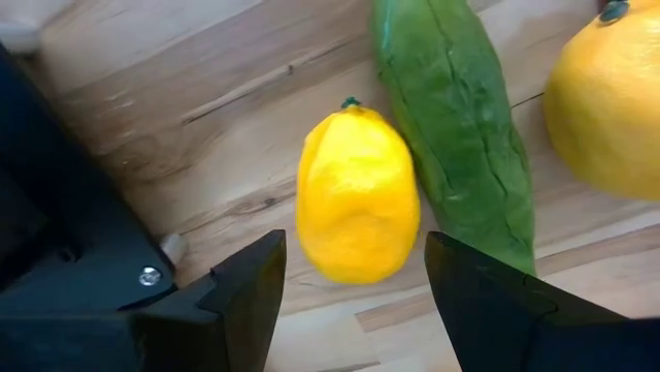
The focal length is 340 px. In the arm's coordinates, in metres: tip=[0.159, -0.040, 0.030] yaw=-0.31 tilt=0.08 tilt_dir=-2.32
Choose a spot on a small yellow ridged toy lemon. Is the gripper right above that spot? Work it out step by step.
Small yellow ridged toy lemon: at (357, 196)
Spot straight below the gripper: (361, 223)
Offset right in the picture ≈ -0.001 m
Offset up in the picture ≈ 0.011 m
Picture right, in the arm's axes = (cos(yaw), sin(yaw)) = (cos(-0.31), sin(-0.31)) = (0.952, -0.305)
Picture up, in the arm's axes = (-sin(yaw), cos(yaw)) = (0.305, 0.952)
Move = offset right × picture right + offset up × picture up = -0.001 × (0.952, -0.305) + 0.011 × (0.305, 0.952) = (0.002, 0.011) m
New position = tip + move = (0.159, -0.040) + (0.002, 0.011) = (0.161, -0.029) m
Distance to move = √(0.002² + 0.011²) = 0.011 m
Lined up (within 0.02 m)? 0.011 < 0.02, so yes
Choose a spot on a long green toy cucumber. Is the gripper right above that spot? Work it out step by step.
Long green toy cucumber: at (460, 134)
Spot straight below the gripper: (361, 223)
Offset right in the picture ≈ 0.031 m
Offset up in the picture ≈ 0.033 m
Picture right, in the arm's axes = (cos(yaw), sin(yaw)) = (cos(-0.31), sin(-0.31)) = (0.952, -0.305)
Picture up, in the arm's axes = (-sin(yaw), cos(yaw)) = (0.305, 0.952)
Move = offset right × picture right + offset up × picture up = 0.031 × (0.952, -0.305) + 0.033 × (0.305, 0.952) = (0.040, 0.022) m
New position = tip + move = (0.159, -0.040) + (0.040, 0.022) = (0.199, -0.018) m
Distance to move = √(0.040² + 0.022²) = 0.046 m
Lined up (within 0.02 m)? 0.046 ≥ 0.02, so no
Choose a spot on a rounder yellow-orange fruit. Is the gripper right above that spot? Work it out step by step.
Rounder yellow-orange fruit: at (609, 98)
Spot straight below the gripper: (361, 223)
Offset right in the picture ≈ 0.070 m
Offset up in the picture ≈ 0.047 m
Picture right, in the arm's axes = (cos(yaw), sin(yaw)) = (cos(-0.31), sin(-0.31)) = (0.952, -0.305)
Picture up, in the arm's axes = (-sin(yaw), cos(yaw)) = (0.305, 0.952)
Move = offset right × picture right + offset up × picture up = 0.070 × (0.952, -0.305) + 0.047 × (0.305, 0.952) = (0.081, 0.023) m
New position = tip + move = (0.159, -0.040) + (0.081, 0.023) = (0.240, -0.017) m
Distance to move = √(0.081² + 0.023²) = 0.084 m
Lined up (within 0.02 m)? 0.084 ≥ 0.02, so no
